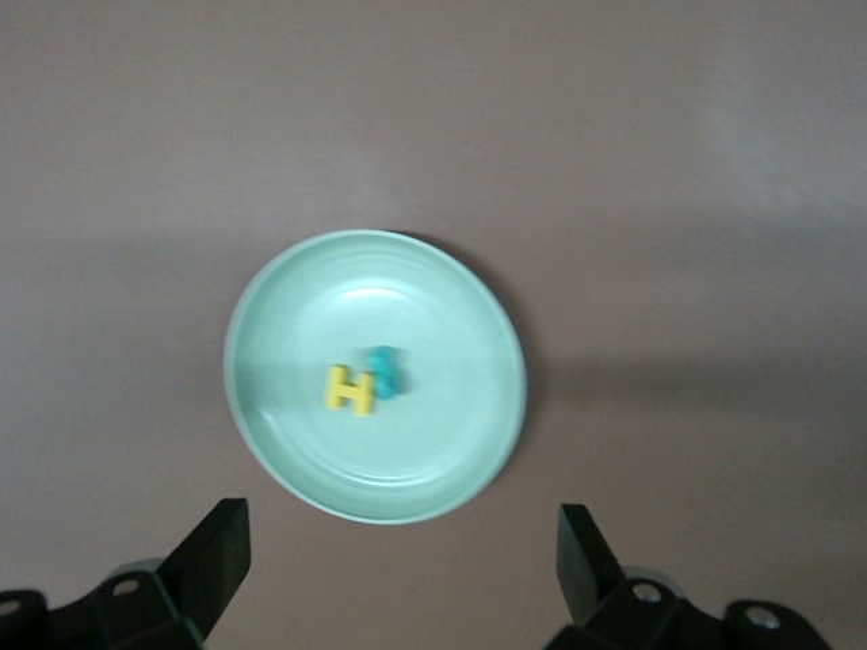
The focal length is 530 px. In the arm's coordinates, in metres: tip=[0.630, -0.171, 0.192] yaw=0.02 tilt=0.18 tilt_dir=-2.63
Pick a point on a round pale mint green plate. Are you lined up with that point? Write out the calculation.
Round pale mint green plate: at (431, 440)
Going straight down, the gripper lands at: (467, 375)
Offset right in the picture ≈ -0.026 m
Offset up in the picture ≈ -0.047 m
Picture right, in the arm's axes = (cos(yaw), sin(yaw)) = (cos(0.02), sin(0.02)) = (1.000, 0.020)
Picture up, in the arm's axes = (-sin(yaw), cos(yaw)) = (-0.020, 1.000)
Move = offset right · picture right + offset up · picture up = -0.026 · (1.000, 0.020) + (-0.047) · (-0.020, 1.000) = (-0.025, -0.048) m
Goal = tip + move = (0.630, -0.171) + (-0.025, -0.048) = (0.605, -0.219) m
Distance to move = √((-0.025)² + (-0.048)²) = 0.054 m
Lined up (within 0.02 m)? 0.054 ≥ 0.02, so no
